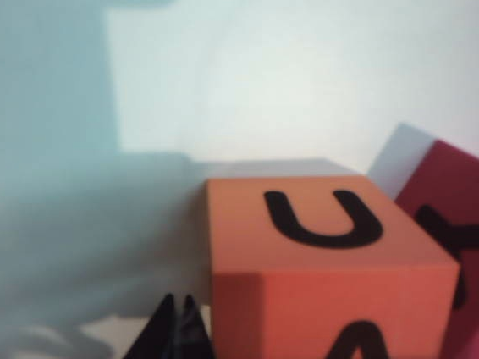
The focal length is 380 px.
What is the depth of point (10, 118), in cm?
11.9
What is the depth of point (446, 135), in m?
0.122
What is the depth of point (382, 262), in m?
0.078
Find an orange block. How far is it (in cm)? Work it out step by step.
Location: (327, 266)
Endpoints: (211, 267), (459, 267)
Size in pixels = 459 - 211 = 248 px
Actual size ~ 5.0 cm
Depth = focal length * actual size / size in pixels = 380 * 5.0 / 248 = 7.7 cm
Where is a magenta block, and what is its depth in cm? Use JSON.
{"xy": [445, 207], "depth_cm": 10.7}
